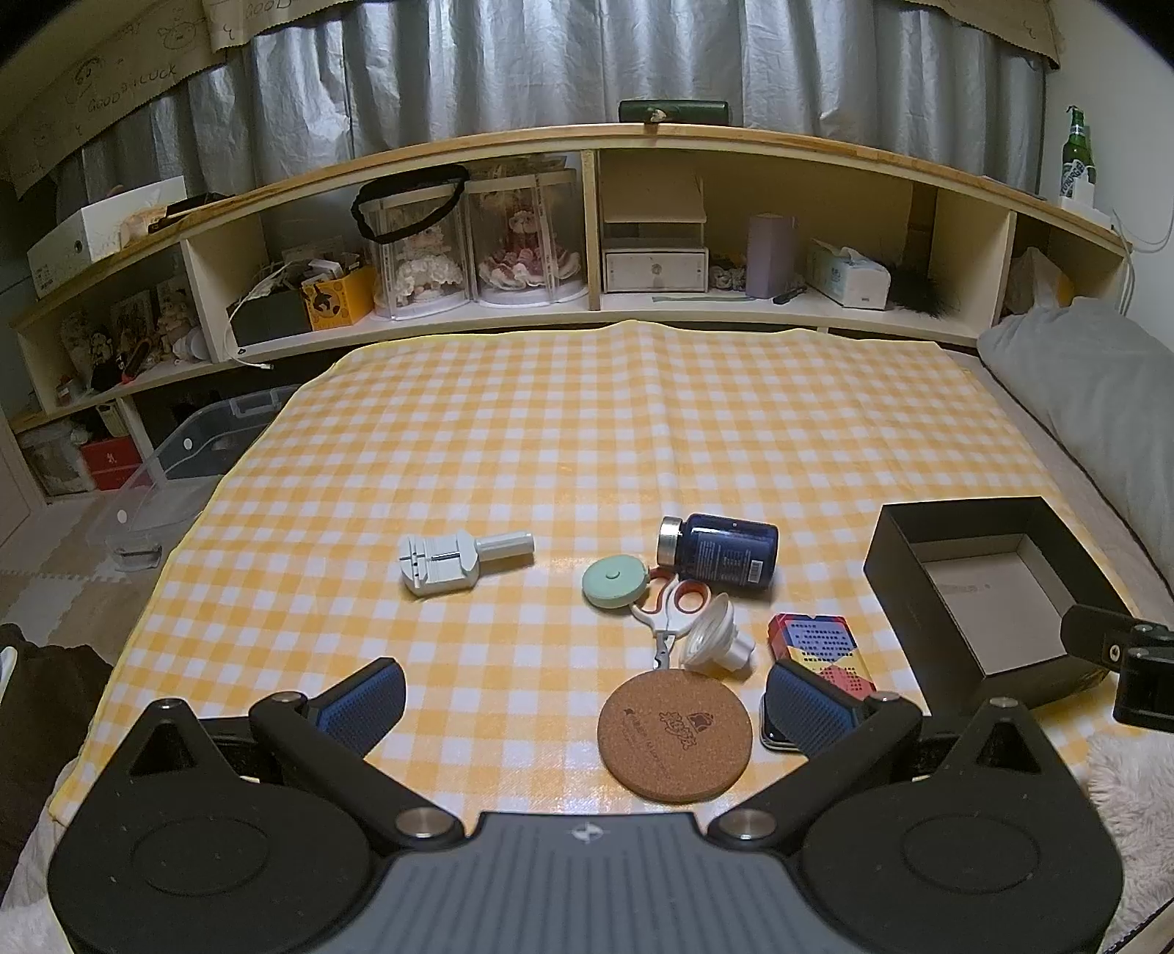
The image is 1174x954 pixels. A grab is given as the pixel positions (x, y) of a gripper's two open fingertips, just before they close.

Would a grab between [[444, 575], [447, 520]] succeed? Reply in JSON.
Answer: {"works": false, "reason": "finger_hits_object"}

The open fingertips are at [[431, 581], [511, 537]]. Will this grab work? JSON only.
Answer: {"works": false, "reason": "finger_hits_object"}

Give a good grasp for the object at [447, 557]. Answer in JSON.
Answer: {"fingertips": [[428, 603], [429, 531]]}

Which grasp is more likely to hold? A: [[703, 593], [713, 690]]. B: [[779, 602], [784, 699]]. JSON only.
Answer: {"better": "A", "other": "misses"}

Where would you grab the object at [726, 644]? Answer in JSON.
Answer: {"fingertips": [[705, 591], [728, 695]]}

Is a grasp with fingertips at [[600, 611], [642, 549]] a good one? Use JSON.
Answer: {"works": false, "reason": "blocked"}

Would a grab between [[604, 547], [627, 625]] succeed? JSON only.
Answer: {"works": true}

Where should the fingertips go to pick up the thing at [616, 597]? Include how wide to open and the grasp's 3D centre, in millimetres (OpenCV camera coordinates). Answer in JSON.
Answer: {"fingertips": [[606, 552], [631, 616]], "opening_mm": 68, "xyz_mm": [25, 37, 421]}

